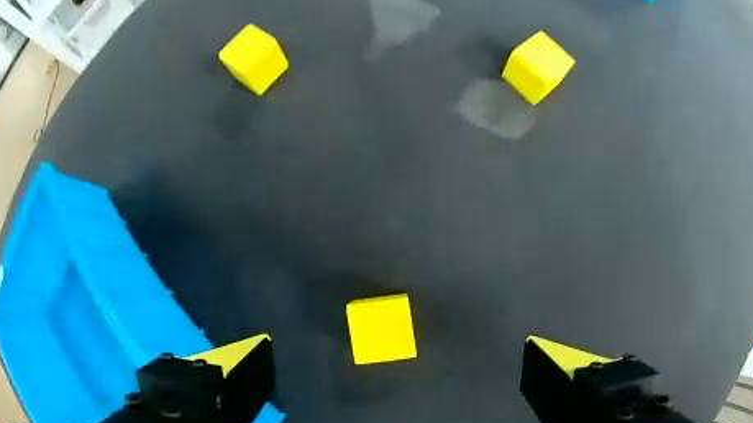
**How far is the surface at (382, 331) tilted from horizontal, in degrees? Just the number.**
1

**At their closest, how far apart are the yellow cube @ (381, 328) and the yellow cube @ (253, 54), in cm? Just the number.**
14.4

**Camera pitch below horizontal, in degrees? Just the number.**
79

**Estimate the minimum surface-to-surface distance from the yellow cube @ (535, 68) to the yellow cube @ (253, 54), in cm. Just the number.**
14.2

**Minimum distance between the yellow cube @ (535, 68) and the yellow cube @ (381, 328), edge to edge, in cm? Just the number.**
14.1

